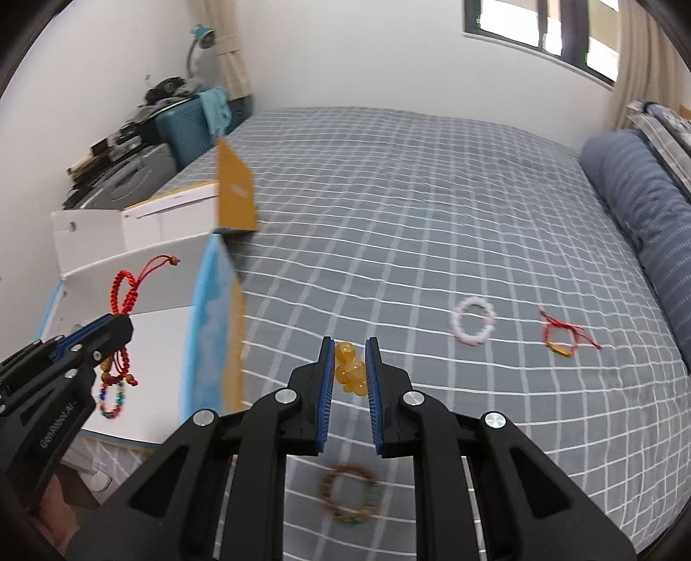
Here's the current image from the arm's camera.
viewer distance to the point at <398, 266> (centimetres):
40
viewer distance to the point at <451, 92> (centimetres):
82
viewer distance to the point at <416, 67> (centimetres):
78
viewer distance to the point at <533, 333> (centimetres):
30
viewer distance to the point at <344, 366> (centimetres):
13
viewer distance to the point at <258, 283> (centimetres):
38
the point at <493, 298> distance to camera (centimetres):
35
